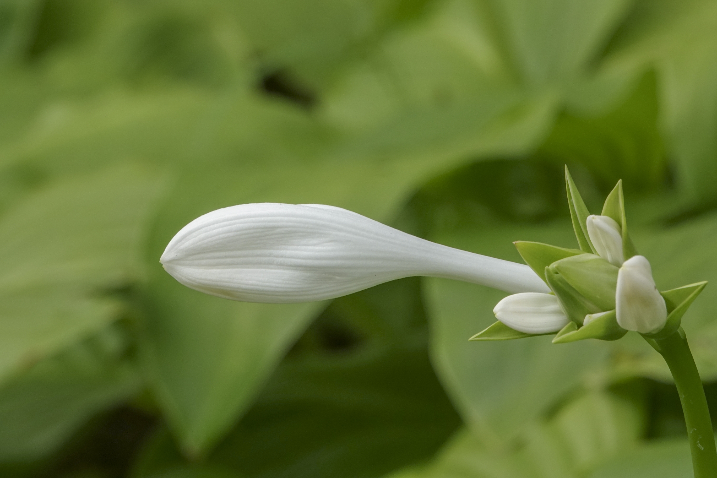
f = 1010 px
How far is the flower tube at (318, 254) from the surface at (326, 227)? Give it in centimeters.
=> Approximately 0.7 centimeters.
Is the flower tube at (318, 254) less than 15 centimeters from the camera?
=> Nope
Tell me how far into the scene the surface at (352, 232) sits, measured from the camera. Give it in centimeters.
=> Looks like 24.8 centimeters.
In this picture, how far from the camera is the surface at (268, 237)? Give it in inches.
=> 9.4 inches from the camera.
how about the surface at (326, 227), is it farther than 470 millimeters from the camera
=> Nope
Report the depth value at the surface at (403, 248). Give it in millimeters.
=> The depth is 251 millimeters.
